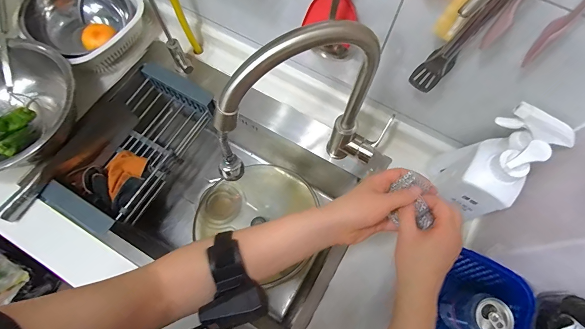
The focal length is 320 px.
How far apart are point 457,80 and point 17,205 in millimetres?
817

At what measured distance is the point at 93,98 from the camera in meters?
0.723

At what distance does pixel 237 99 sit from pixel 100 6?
25.31 inches

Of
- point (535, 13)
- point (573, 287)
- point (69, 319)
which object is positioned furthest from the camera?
point (573, 287)

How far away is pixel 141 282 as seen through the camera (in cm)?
31.2

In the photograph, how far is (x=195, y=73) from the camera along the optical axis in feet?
2.611

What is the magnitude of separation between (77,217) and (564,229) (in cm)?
78.5

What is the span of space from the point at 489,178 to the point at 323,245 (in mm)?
273

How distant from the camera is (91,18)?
0.765 m

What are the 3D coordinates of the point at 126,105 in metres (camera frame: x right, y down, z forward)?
(-0.400, -0.143, 0.764)

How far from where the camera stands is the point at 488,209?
495 mm

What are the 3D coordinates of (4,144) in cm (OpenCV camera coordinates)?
(-50.1, -3.5, 55.0)

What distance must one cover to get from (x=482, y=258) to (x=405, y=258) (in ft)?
0.756

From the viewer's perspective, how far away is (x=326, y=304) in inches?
22.97

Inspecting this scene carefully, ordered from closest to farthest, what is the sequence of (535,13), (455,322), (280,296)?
(535,13)
(455,322)
(280,296)

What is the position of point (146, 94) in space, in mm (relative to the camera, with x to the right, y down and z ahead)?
(-361, -173, 781)

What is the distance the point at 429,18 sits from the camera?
435 millimetres

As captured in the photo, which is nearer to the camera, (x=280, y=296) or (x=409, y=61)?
(x=409, y=61)

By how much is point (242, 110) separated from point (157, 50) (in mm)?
296

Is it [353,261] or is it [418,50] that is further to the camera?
[353,261]

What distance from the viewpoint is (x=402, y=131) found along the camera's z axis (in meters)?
0.666

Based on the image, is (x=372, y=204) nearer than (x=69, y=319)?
No

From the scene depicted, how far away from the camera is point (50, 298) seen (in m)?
0.266
